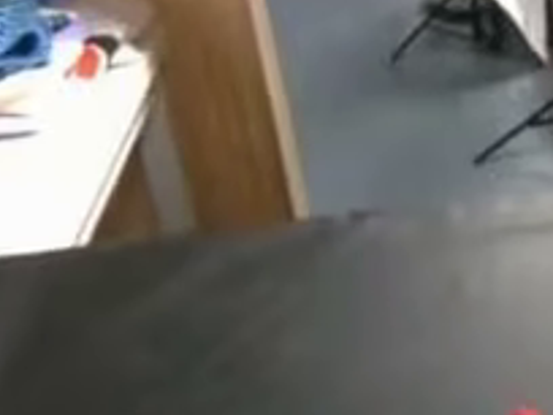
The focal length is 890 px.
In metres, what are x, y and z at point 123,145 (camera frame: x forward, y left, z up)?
(0.866, 0.132, 0.055)

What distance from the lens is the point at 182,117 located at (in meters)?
1.230

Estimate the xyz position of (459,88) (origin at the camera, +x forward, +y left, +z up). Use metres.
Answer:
(3.039, -0.631, 0.412)

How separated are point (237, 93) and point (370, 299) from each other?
611 millimetres

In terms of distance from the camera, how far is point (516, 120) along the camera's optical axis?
271.9cm

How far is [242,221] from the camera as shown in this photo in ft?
3.923

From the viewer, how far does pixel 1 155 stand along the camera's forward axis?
80.3 cm

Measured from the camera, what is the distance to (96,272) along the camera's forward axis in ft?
1.910

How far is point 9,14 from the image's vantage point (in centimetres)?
91.2

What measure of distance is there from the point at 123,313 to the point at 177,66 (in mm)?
740

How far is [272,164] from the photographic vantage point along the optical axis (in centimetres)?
106.8

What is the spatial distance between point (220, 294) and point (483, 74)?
276.8cm

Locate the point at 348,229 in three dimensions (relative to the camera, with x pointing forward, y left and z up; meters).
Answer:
(0.570, -0.047, -0.014)

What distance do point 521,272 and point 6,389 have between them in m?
0.277

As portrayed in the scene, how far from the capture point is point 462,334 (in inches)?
17.82

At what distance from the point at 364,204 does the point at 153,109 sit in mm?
1314

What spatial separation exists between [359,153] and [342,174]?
0.146m

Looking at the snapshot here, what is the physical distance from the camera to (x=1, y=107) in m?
0.833
